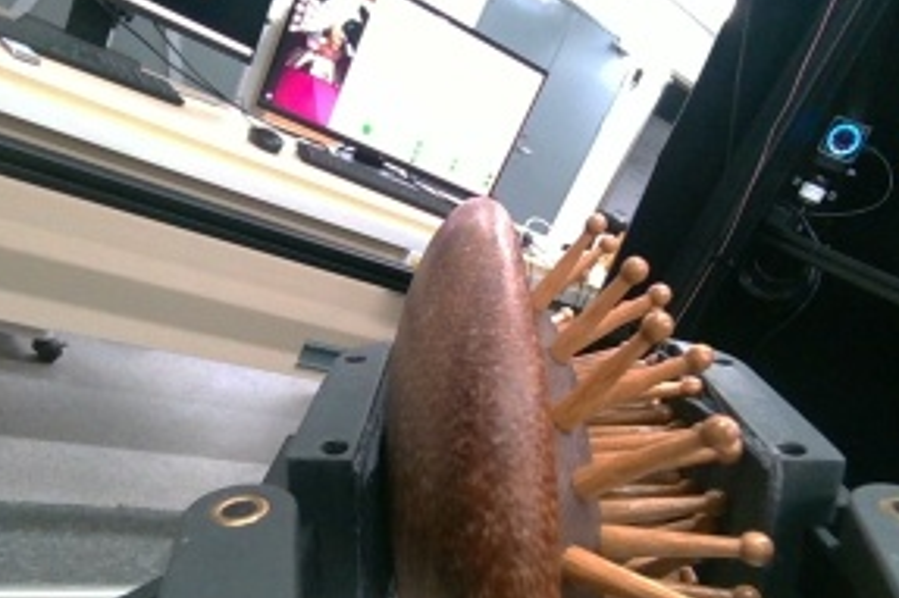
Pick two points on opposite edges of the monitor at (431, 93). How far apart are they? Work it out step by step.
Actual span ~ 60.3 cm
Opposite edges: (286, 30), (518, 131)
Span in pixels = sqrt((518 - 286)**2 + (131 - 30)**2) = 253 px
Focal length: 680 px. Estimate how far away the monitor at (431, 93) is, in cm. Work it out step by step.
Distance = focal length * actual span / span in pixels = 680 * 60.3 / 253 = 162.1 cm
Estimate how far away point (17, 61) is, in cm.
105.1
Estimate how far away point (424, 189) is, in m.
1.689
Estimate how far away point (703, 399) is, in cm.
10.5
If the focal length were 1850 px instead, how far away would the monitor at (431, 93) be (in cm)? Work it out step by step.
Distance = focal length * actual span / span in pixels = 1850 * 60.3 / 253 = 440.9 cm
